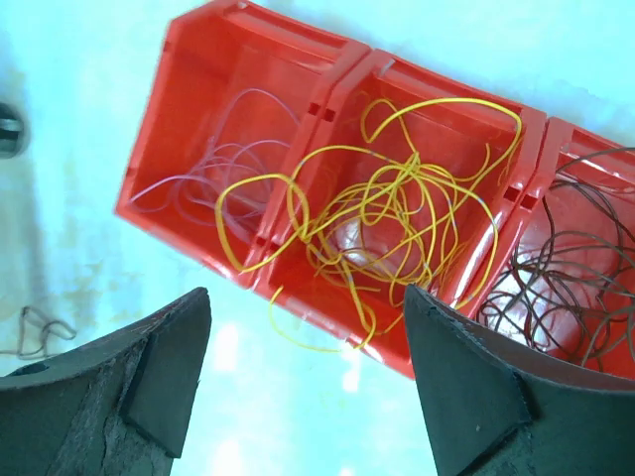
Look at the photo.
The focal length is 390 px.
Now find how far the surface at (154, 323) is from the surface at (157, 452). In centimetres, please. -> approximately 3cm
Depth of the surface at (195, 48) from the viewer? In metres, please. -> approximately 0.27m
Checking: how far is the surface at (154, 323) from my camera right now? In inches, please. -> approximately 4in
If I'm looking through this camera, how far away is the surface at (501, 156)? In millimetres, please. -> approximately 265mm
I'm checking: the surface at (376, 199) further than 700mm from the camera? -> no
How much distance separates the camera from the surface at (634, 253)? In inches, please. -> approximately 10in
